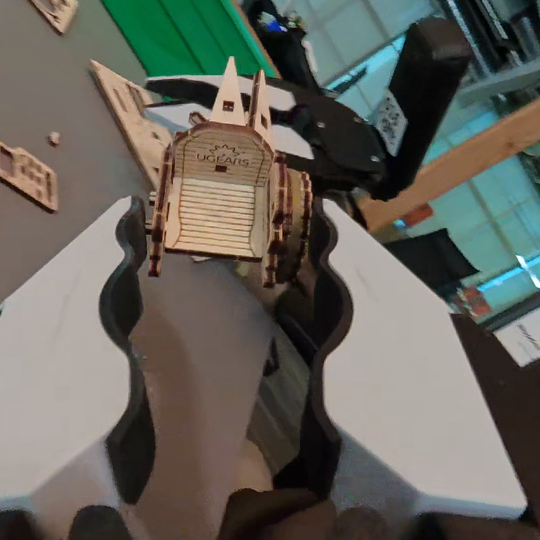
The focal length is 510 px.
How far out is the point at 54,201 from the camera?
229mm

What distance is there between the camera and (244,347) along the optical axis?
0.358 meters

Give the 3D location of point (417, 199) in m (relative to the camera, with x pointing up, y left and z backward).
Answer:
(0.408, -0.799, -2.874)

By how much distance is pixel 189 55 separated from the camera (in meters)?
0.489

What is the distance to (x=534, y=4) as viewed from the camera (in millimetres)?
4679

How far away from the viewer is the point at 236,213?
0.141 meters

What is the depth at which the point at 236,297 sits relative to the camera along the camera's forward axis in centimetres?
39.9

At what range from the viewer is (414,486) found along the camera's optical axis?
0.067m

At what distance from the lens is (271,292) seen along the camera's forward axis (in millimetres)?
497

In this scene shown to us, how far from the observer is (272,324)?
0.445 metres
